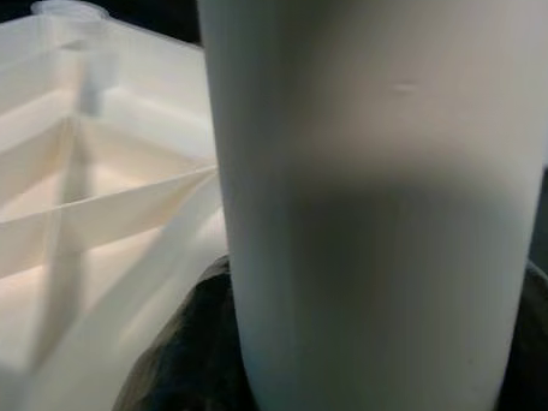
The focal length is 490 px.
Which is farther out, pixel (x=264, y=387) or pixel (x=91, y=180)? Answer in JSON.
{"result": "pixel (x=91, y=180)"}
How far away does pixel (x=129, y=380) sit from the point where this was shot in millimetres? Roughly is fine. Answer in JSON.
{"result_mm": 63}
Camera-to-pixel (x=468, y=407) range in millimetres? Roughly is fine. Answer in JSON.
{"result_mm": 58}
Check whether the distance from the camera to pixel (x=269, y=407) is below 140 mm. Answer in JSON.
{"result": true}
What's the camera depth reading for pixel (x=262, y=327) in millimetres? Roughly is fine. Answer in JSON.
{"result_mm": 59}
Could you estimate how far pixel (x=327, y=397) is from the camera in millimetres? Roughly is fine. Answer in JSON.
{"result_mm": 57}
